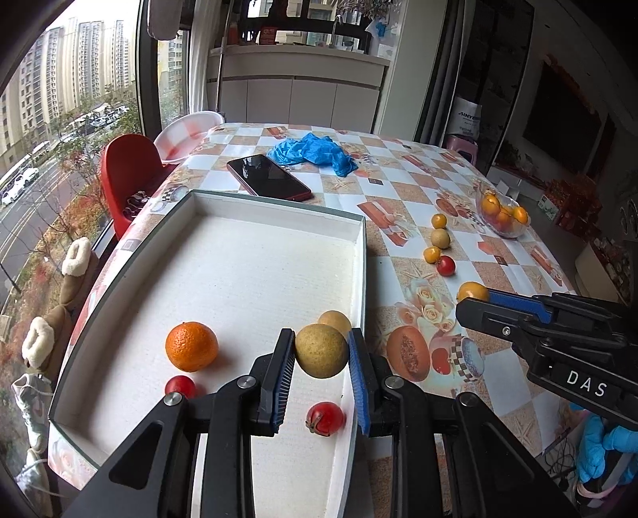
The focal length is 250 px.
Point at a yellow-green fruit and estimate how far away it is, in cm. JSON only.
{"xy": [319, 346], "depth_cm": 10.4}
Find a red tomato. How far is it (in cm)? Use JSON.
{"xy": [324, 418], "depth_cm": 13.1}
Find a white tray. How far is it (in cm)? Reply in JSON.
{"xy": [247, 267], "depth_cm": 23.1}
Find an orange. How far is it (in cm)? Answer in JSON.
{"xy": [191, 344], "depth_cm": 13.4}
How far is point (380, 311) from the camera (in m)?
0.220
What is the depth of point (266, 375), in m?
0.082
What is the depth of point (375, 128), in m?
1.471
